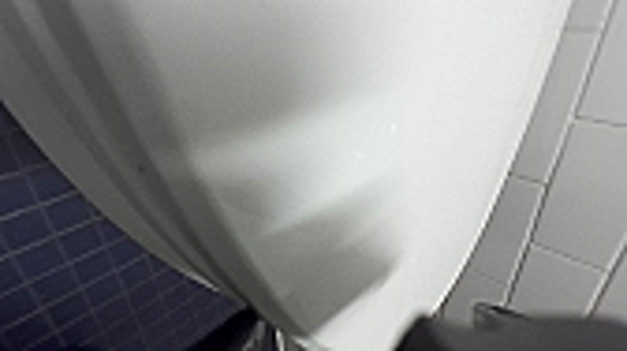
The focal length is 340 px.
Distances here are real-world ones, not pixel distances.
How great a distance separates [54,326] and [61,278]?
8.2 centimetres

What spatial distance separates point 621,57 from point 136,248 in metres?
0.693

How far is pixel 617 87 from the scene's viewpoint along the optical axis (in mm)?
335

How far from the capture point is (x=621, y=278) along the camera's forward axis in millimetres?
380

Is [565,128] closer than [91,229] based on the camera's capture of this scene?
Yes

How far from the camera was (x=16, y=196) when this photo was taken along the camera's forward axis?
43.0cm

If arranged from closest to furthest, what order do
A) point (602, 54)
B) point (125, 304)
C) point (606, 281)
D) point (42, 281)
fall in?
point (602, 54), point (606, 281), point (42, 281), point (125, 304)

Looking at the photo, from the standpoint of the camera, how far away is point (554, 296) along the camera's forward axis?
1.436ft

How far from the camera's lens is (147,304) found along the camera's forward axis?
0.624 metres

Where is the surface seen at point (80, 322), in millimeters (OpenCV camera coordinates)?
(-371, 225, 539)

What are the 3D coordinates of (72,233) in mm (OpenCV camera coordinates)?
(-350, 73, 493)

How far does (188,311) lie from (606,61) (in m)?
0.775

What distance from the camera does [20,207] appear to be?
436mm

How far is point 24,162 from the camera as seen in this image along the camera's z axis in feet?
1.394

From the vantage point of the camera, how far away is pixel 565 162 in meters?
0.383

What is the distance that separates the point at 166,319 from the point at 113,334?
0.321ft

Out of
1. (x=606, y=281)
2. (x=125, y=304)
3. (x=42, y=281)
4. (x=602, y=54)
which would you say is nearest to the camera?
(x=602, y=54)

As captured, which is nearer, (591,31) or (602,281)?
(591,31)

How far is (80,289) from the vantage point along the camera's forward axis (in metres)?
0.523

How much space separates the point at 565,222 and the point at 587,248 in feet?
0.125

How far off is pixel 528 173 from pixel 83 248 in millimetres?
635

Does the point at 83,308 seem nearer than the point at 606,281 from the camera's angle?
No

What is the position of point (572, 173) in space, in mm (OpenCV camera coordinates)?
(305, -12, 382)
